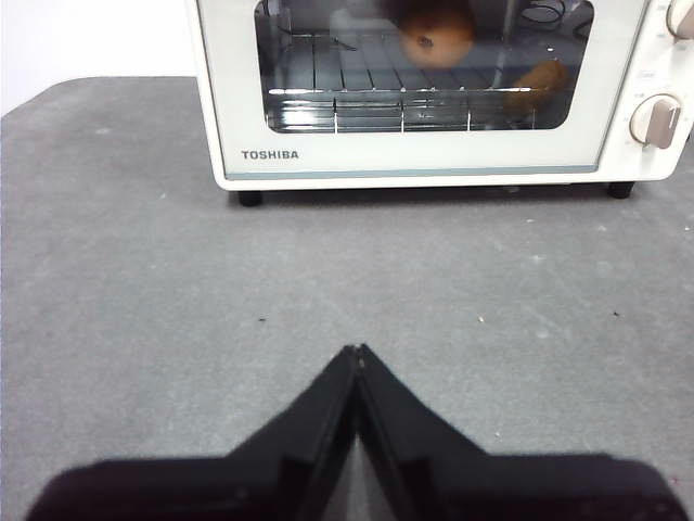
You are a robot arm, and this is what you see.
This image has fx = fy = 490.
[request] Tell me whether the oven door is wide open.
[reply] No, the oven door is closed.
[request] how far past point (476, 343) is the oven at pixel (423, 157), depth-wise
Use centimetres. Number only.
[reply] 9.7
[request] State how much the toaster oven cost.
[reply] Can't tell from the photo.
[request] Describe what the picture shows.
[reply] A white Toshiba toaster oven stands on a grey surface, with dark gripper fingers in the foreground.
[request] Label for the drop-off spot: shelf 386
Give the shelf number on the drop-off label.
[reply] Shelf 386
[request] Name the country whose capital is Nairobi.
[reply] Kenya
